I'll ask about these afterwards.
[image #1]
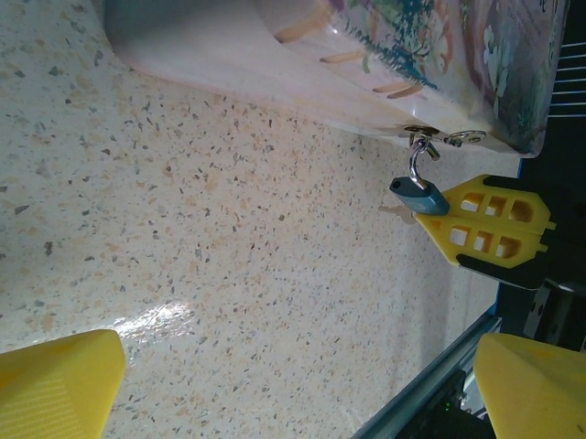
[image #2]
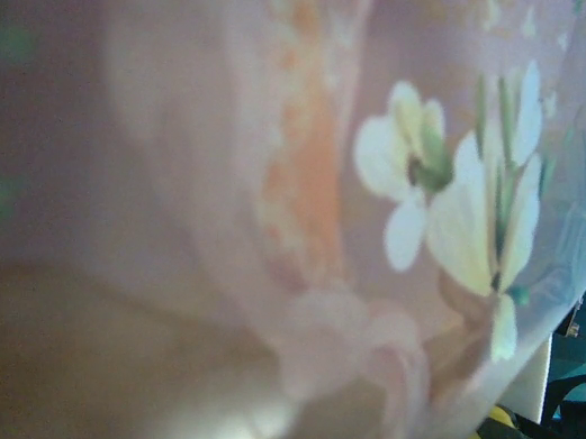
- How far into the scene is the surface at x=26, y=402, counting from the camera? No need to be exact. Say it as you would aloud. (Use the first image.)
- six centimetres
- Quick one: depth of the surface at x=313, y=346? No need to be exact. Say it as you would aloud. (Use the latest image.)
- five centimetres
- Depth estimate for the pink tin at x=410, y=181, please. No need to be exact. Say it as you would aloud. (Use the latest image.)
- five centimetres
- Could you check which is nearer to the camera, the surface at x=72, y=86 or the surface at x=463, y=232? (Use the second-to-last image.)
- the surface at x=72, y=86
